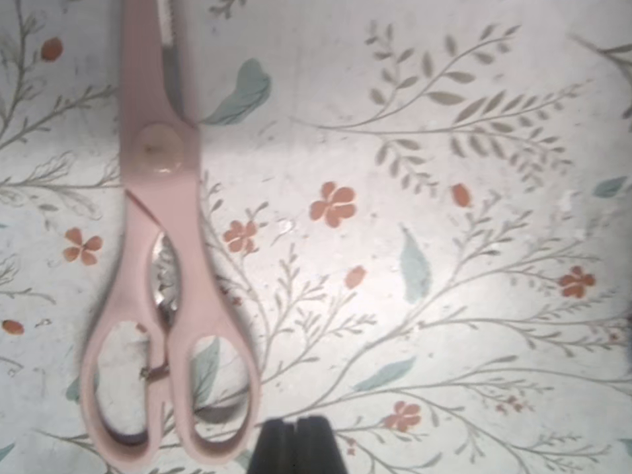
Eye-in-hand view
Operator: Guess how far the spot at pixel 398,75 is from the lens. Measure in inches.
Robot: 5.9in
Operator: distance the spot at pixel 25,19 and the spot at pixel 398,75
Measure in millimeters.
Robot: 122mm
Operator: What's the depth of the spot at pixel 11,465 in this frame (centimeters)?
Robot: 18.8cm
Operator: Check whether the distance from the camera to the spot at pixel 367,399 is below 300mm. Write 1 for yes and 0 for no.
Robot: 1
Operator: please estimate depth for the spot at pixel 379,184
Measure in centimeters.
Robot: 16.3cm
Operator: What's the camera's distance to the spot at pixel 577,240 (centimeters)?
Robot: 18.0cm
